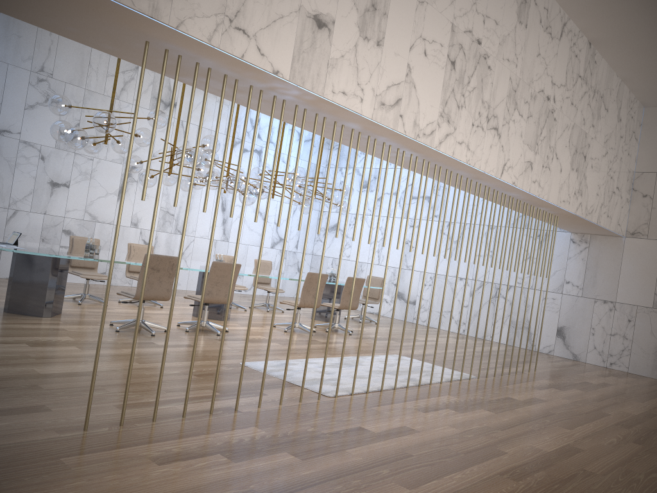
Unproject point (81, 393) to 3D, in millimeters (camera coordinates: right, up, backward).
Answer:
(-1844, -1098, -4242)

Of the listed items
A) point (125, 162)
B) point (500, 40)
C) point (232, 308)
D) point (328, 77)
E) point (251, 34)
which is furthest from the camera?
point (232, 308)

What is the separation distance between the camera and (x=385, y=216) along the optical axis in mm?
14603

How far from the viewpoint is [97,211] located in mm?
11373

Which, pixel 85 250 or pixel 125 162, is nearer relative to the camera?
pixel 85 250

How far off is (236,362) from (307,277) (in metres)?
2.96

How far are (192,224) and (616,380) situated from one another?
909 cm

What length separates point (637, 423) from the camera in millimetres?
6223

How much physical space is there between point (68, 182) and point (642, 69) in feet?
33.7

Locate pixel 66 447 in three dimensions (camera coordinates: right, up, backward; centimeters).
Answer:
(-148, -114, -322)

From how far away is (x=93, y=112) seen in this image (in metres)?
11.1

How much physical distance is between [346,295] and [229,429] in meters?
5.92

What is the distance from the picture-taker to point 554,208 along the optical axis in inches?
335

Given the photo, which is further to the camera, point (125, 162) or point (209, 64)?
point (125, 162)

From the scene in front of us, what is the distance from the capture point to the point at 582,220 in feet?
30.7

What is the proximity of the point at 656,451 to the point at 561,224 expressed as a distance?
5.91 meters

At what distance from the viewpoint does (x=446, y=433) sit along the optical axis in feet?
15.4

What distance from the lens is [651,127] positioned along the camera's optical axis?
1071 cm

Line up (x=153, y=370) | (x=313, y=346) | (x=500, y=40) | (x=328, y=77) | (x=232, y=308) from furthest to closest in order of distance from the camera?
(x=232, y=308)
(x=313, y=346)
(x=500, y=40)
(x=153, y=370)
(x=328, y=77)

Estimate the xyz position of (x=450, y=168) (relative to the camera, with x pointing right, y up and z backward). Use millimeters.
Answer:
(1404, 896, -6537)

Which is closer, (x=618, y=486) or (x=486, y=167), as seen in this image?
(x=618, y=486)

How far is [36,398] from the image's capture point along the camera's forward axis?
3973mm

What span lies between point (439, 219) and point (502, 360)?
14.0ft
